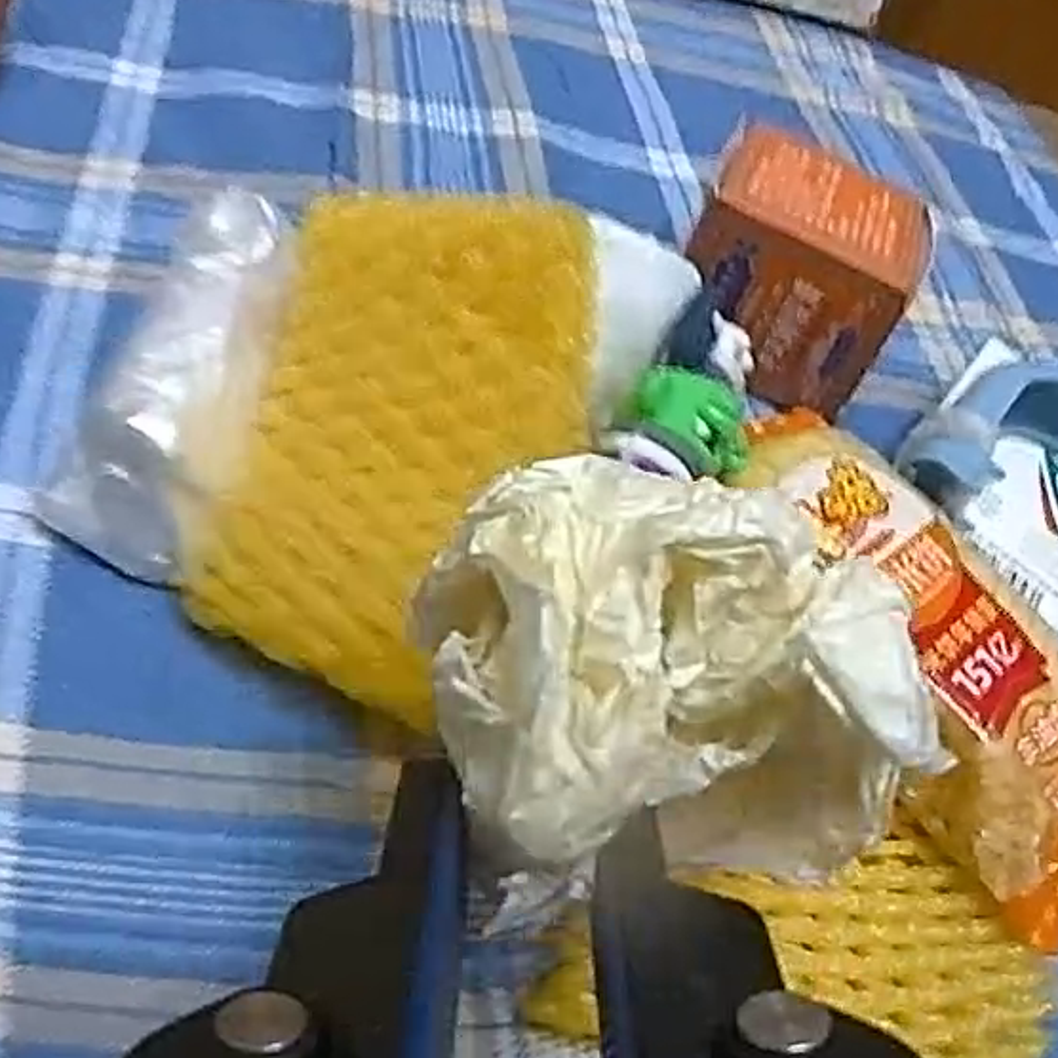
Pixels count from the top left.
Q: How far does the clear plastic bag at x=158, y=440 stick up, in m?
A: about 0.034 m
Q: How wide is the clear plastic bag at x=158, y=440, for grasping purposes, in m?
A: about 0.024 m
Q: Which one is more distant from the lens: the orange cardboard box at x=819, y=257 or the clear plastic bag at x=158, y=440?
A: the orange cardboard box
